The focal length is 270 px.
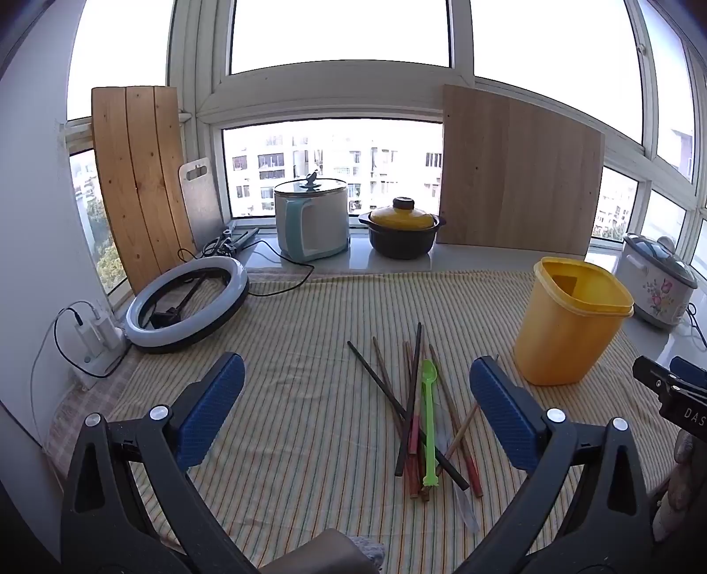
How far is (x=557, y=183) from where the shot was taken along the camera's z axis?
0.570m

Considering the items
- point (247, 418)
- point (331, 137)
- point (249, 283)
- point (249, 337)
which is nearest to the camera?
point (247, 418)

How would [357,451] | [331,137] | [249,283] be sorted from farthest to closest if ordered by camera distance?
1. [331,137]
2. [249,283]
3. [357,451]

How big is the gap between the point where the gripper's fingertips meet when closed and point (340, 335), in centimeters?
25.8

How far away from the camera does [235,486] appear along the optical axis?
7.30 inches

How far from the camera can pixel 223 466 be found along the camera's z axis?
7.92 inches

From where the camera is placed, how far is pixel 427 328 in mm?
396

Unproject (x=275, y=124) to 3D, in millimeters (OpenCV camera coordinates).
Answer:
(-219, -427, 644)

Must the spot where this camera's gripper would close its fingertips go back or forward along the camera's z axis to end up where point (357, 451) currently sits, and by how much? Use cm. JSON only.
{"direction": "forward", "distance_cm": 10.3}

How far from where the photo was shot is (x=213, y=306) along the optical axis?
1.155 ft

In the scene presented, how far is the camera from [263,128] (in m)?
0.649

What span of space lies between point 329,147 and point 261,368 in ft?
1.948

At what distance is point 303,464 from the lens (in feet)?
0.713

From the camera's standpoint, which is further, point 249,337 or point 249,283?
point 249,283

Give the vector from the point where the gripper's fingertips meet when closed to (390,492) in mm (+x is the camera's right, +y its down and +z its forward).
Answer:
(34, 163, 62)

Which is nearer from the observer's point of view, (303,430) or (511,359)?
(303,430)

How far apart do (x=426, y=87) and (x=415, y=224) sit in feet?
1.159

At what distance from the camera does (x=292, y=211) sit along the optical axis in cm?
49.8

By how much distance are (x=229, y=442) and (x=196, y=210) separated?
1.935 feet

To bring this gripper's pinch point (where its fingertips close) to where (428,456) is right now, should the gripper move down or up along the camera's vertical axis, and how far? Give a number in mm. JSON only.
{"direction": "down", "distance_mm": 127}

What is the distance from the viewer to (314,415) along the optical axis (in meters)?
0.270

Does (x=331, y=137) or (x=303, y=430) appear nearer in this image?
(x=303, y=430)

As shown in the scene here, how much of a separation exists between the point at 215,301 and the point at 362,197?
52.0 centimetres

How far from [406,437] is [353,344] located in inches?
6.51

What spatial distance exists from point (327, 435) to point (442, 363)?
17.6cm

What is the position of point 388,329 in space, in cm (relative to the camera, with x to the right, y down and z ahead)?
(5.0, 7.5, 39.5)

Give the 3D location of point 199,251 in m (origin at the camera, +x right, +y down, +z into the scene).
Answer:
(-0.409, -0.071, 0.636)
